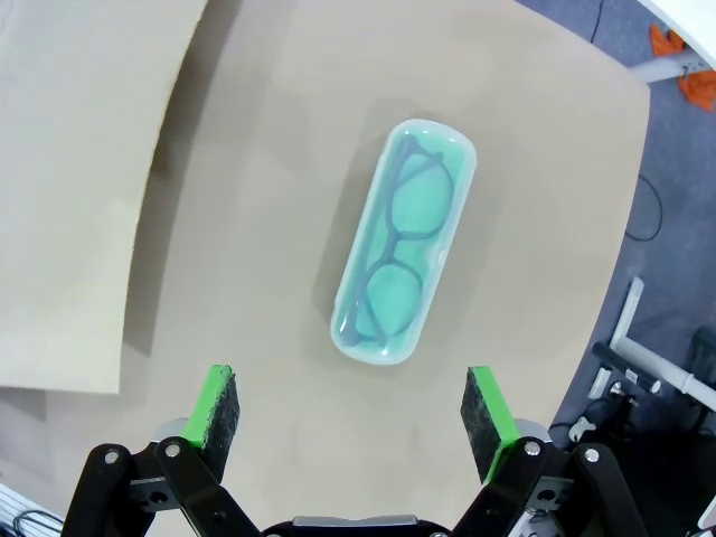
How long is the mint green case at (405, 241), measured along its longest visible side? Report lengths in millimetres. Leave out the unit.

171

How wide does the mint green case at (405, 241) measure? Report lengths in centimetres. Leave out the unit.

6.3

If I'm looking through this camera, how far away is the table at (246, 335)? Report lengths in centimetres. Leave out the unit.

30.0

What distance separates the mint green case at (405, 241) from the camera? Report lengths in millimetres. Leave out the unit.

266

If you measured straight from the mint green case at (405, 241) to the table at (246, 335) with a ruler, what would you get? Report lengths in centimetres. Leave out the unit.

13.7

